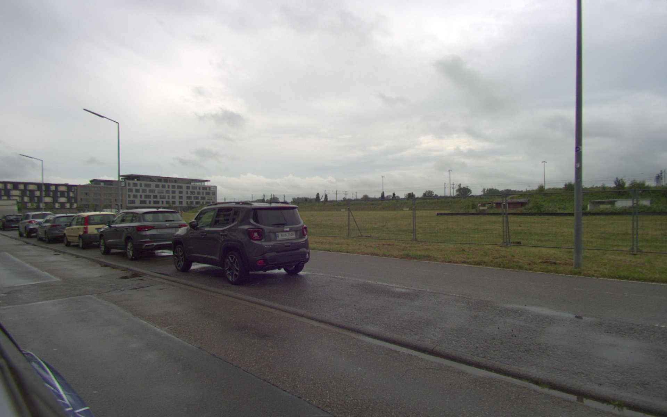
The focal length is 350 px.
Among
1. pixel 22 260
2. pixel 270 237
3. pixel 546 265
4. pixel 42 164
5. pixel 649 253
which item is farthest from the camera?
pixel 42 164

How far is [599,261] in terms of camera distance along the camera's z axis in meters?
8.41

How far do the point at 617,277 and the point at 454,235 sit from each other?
10.5 m

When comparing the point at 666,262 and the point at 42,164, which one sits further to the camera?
the point at 42,164

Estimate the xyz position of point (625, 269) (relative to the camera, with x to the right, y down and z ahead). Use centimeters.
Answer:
(611, 124, 713)

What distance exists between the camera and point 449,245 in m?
12.3

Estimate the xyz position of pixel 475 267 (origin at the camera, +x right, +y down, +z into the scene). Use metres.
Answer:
(3.57, 1.40, 8.39)

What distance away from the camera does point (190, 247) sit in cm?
834

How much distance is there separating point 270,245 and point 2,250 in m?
16.6

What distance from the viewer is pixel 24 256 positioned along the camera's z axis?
1341 centimetres

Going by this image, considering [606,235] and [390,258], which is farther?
[606,235]

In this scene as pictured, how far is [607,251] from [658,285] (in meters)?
4.13

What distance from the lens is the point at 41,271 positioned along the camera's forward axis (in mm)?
9453

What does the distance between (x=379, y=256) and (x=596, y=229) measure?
13430 millimetres

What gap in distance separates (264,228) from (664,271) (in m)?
8.18

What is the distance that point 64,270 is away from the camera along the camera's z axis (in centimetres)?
956

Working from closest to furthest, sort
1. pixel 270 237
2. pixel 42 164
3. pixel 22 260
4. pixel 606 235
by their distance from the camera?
pixel 270 237 → pixel 22 260 → pixel 606 235 → pixel 42 164

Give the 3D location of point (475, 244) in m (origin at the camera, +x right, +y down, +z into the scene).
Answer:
(5.58, 1.35, 13.11)

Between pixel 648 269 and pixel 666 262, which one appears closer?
pixel 648 269

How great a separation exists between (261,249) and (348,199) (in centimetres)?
1036

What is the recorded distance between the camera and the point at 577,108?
25.5 ft

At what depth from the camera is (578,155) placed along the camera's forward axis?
7792mm

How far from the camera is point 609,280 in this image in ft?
21.4
